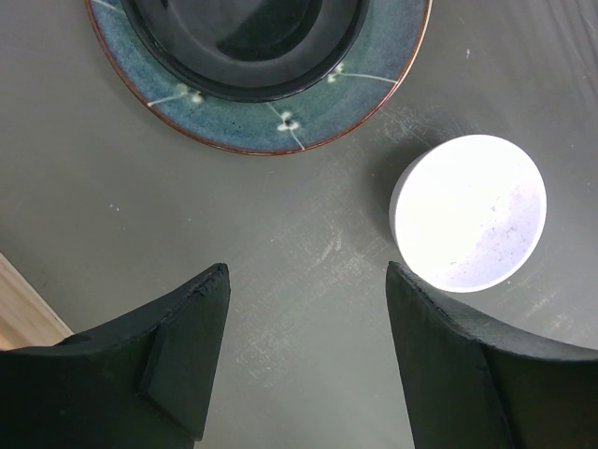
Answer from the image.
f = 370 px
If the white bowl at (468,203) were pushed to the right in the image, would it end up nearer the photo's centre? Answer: no
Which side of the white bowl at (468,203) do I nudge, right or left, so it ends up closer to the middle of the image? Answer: right
